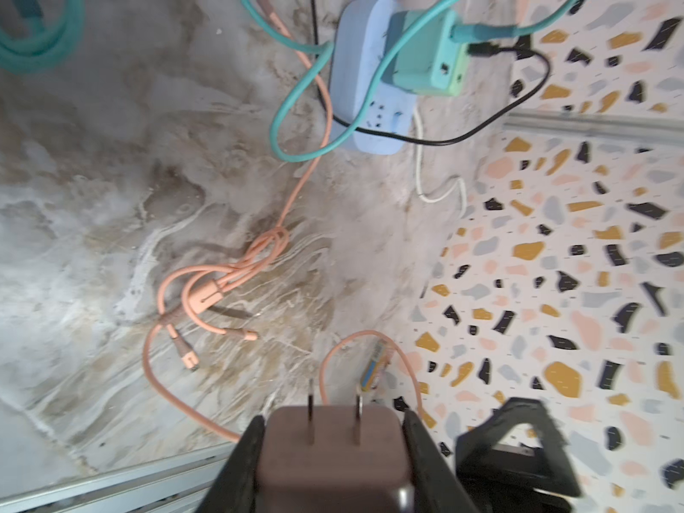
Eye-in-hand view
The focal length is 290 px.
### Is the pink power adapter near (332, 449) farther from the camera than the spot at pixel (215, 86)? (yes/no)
No

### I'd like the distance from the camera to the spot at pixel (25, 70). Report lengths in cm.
9.0 centimeters from the camera.

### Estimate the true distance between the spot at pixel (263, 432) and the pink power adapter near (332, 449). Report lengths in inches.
The distance is about 0.9 inches.

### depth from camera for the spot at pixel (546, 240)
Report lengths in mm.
658 millimeters, roughly.

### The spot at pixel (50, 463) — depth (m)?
The spot at pixel (50, 463) sits about 0.154 meters away.

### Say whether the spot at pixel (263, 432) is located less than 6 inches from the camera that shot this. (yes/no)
Yes

